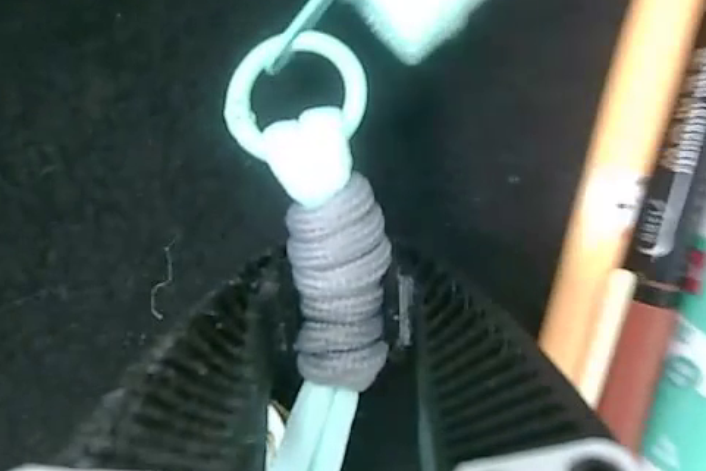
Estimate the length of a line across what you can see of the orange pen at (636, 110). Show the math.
Actual span ≈ 1.3 cm
Edges: (601, 100), (669, 119)
Span in pixels = √((669 − 601)² + (119 − 100)²) = 71 px
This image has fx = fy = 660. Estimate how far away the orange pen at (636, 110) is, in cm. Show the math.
Depth = focal length × actual span ÷ span in pixels = 660 × 1.3 ÷ 71 = 12.1 cm
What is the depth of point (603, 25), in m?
0.13
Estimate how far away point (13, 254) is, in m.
0.13
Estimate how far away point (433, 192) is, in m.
0.14
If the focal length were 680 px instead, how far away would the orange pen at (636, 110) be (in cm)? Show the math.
Depth = focal length × actual span ÷ span in pixels = 680 × 1.3 ÷ 71 = 12.5 cm
